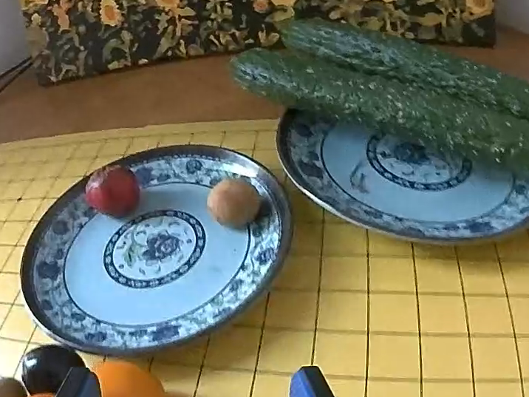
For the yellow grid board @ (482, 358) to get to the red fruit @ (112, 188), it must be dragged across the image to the left.
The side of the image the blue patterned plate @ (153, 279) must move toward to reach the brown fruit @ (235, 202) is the right.
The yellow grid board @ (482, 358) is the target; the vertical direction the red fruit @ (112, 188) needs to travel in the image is down.
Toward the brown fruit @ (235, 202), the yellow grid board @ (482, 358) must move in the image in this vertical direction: up.
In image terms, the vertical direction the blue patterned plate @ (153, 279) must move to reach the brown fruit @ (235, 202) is up.
